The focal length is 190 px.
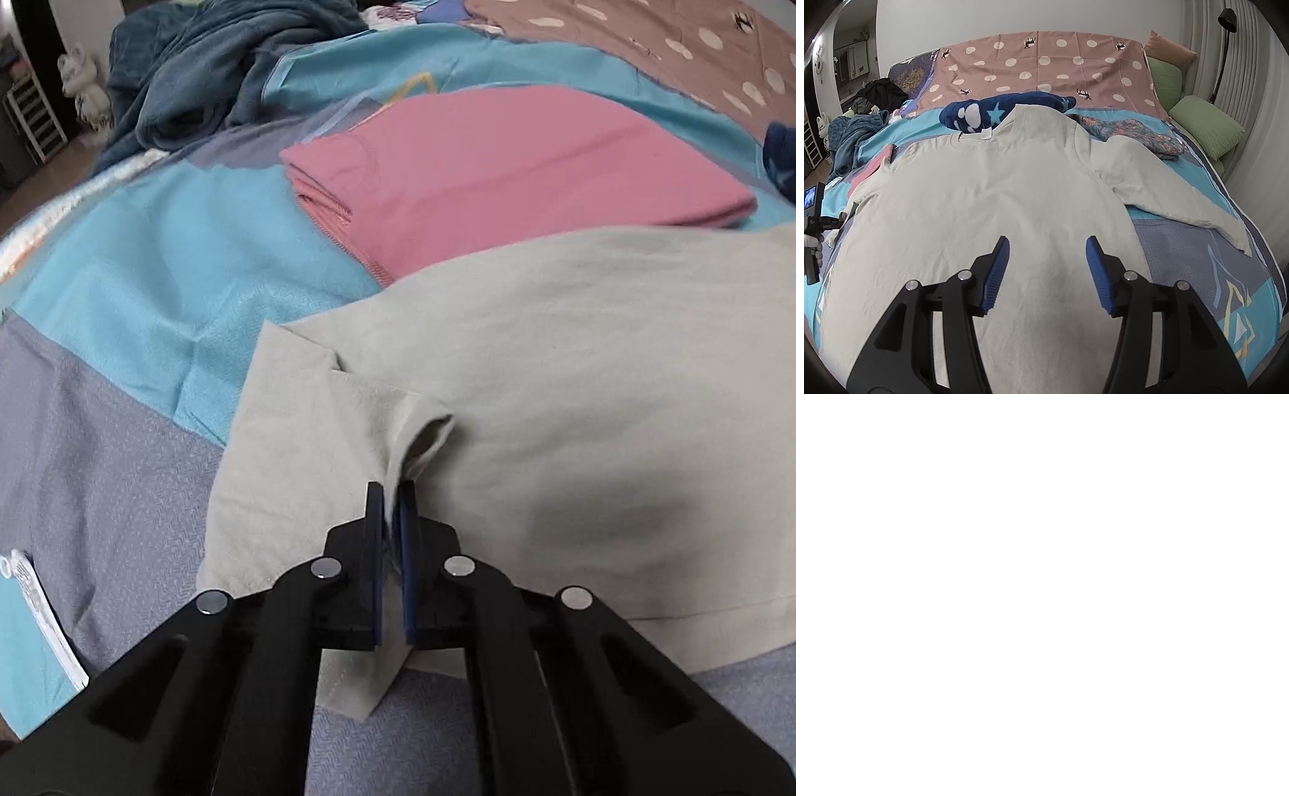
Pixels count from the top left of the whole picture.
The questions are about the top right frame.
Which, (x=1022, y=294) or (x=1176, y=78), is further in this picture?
(x=1176, y=78)

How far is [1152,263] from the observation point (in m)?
0.18

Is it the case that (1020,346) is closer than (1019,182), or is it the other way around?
(1020,346)

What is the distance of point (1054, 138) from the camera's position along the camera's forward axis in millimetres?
345

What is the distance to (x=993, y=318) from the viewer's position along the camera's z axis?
134 mm

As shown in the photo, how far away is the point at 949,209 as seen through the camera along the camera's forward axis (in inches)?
8.85

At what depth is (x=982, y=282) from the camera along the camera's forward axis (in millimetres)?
74

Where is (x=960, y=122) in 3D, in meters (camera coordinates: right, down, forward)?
(-0.238, -0.193, 0.448)

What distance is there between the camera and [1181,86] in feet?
3.19

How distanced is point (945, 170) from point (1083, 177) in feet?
0.75

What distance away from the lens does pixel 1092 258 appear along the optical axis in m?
0.10

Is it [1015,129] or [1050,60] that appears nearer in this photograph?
[1015,129]

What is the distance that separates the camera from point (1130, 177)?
0.895ft

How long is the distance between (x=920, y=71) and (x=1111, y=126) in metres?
1.37

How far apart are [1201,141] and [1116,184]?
872mm

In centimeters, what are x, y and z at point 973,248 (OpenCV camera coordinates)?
(-8.1, 6.2, 18.6)

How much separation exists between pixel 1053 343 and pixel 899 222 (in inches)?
9.61

